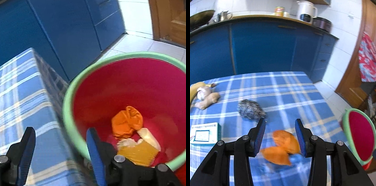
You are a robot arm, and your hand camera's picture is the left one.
Ranking pixel (55,182) and pixel (140,59) by depth, the farther comes out as pixel (140,59).
Between pixel (58,58) and pixel (136,27), the more distant from the lens is pixel (136,27).
Taking depth into account, pixel (58,58) and pixel (136,27) are 82.6 centimetres apart.
